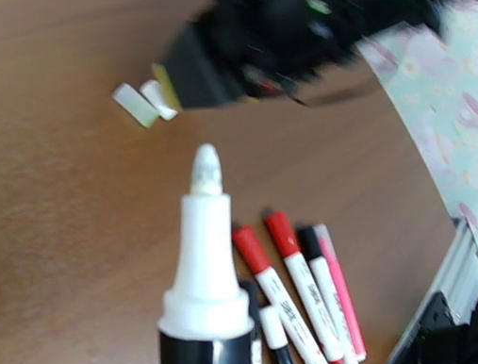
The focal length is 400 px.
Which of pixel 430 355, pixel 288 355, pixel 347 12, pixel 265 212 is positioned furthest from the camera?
pixel 430 355

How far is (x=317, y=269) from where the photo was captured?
12.99 inches

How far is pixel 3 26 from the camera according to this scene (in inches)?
10.08

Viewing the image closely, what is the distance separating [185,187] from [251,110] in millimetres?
117

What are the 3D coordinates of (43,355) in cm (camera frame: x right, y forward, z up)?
(-11.4, 19.6, -10.0)

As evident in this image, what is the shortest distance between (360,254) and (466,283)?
11.15 inches

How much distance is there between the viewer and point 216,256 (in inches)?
2.38

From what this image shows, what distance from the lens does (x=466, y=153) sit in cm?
58.2

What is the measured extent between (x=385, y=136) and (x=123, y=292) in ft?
1.358

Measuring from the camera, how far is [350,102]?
1.617ft

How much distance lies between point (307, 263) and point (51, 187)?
218 millimetres

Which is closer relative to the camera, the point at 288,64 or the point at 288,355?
the point at 288,64

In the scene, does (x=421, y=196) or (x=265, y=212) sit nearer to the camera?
(x=265, y=212)

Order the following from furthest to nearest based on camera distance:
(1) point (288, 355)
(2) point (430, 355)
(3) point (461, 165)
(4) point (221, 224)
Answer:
(3) point (461, 165) > (2) point (430, 355) > (1) point (288, 355) > (4) point (221, 224)

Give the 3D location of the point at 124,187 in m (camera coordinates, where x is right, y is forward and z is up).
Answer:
(-0.079, 0.270, -0.003)

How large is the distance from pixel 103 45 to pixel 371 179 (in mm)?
326

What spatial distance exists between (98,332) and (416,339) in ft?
1.144

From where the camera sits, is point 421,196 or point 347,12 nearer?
point 347,12

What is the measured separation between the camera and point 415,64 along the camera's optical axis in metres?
0.596

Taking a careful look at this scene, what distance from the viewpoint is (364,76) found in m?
0.553

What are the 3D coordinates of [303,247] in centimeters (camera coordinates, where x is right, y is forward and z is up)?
(5.6, 34.3, -5.7)

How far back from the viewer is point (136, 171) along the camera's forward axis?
0.917 ft

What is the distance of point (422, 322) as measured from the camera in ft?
1.367
